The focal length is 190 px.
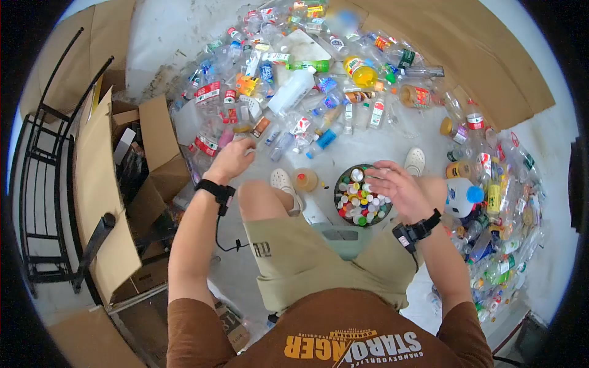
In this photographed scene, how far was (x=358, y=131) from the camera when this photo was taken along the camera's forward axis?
0.83 meters

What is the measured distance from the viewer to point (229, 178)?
367 mm

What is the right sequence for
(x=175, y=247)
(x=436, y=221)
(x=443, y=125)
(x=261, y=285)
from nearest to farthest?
(x=175, y=247)
(x=436, y=221)
(x=261, y=285)
(x=443, y=125)

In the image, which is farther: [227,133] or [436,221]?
[227,133]

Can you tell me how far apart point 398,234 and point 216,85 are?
106.7cm

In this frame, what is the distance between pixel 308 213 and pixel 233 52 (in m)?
1.01

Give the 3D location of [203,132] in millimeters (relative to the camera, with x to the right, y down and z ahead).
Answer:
(-520, -288, 945)

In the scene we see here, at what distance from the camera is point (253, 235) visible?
457 mm

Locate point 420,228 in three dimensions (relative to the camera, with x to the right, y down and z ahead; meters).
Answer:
(0.249, 0.089, 0.311)

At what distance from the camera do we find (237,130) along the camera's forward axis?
0.93 meters

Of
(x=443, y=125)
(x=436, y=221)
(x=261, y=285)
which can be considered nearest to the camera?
(x=436, y=221)

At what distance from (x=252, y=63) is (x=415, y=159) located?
3.099 feet

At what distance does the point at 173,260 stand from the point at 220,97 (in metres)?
0.92

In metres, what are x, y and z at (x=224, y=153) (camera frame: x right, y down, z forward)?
(-0.153, -0.065, 0.380)

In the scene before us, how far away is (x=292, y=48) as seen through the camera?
2.753 ft

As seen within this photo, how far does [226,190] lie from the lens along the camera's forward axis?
379 millimetres

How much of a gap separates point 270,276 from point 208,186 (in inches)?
10.77

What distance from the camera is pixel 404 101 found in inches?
29.74

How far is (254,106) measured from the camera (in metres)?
0.88

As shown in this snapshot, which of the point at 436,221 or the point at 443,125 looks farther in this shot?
the point at 443,125

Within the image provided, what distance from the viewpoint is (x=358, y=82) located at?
2.550 ft

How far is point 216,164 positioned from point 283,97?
23.74 inches

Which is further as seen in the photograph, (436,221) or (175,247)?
(436,221)
